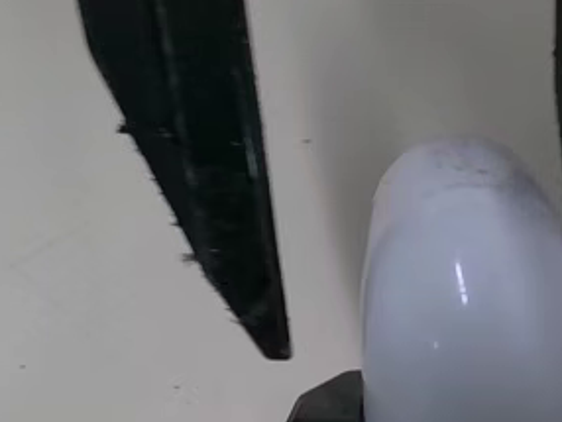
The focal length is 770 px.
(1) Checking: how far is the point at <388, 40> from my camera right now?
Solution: 17.6cm
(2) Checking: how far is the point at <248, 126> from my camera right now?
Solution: 7.6cm
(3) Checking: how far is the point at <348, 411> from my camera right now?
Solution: 7.3cm
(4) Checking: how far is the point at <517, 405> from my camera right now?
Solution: 6.1cm
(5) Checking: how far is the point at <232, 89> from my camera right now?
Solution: 7.5cm
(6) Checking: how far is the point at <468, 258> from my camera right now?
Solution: 6.5cm
